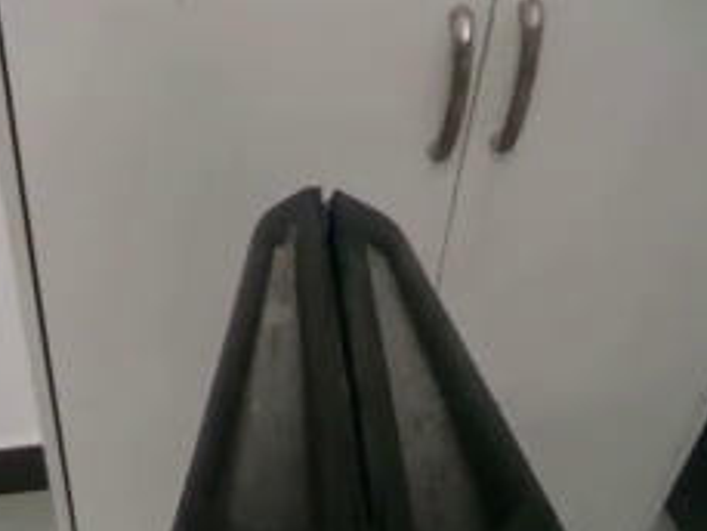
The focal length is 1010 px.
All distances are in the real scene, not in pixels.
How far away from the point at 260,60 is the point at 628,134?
0.22 meters

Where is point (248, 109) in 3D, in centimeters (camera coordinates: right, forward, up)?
(-5.2, 49.0, 7.6)

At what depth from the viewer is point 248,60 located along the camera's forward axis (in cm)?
47.3

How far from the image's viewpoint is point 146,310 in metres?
0.56

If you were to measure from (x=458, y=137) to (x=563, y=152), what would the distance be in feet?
0.25

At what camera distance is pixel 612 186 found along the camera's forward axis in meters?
0.61

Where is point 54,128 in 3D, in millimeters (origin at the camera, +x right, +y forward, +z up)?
(-139, 457, 64)

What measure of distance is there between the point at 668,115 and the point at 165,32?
291mm

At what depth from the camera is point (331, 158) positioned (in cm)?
52.8

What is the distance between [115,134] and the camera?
1.550ft

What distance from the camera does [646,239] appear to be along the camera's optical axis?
2.118 ft

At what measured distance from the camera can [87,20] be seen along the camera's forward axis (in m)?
0.43

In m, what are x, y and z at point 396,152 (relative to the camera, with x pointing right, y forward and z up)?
(0.021, 0.540, 0.060)

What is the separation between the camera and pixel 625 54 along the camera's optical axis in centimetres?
54.5

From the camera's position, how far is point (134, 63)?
0.45 metres
